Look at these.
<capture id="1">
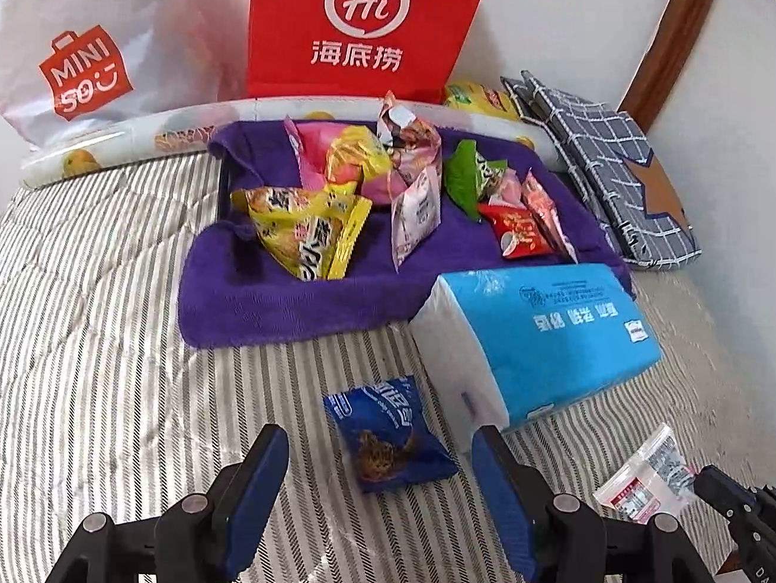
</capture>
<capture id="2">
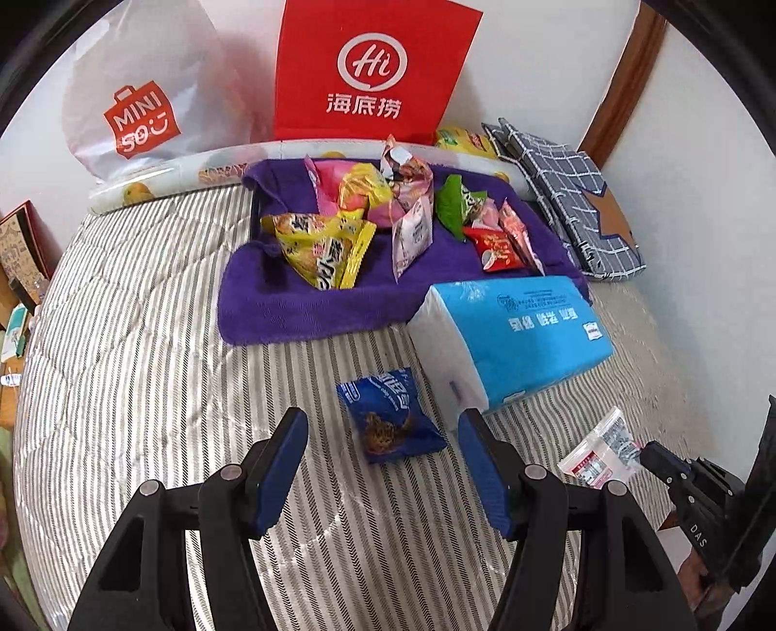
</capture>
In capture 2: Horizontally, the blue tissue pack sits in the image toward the right.
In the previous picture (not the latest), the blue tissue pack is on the right.
